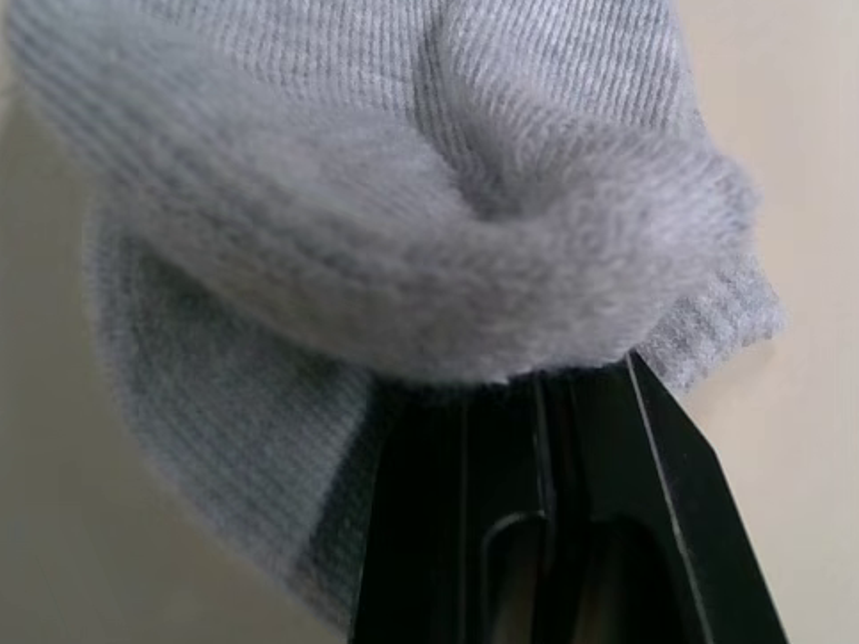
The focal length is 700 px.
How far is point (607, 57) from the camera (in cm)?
9.8
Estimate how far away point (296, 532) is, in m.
0.070
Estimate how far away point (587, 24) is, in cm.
10.0
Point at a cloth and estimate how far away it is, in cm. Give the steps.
Pixel: (367, 86)
Edge pixels: (89, 278), (694, 100)
Apparent span = sqrt((694 - 89)^2 + (278 - 100)^2) = 631 px
True span: about 8.0 cm
Distance = focal length * true span / apparent span = 700 * 8.0 / 631 = 8.9 cm
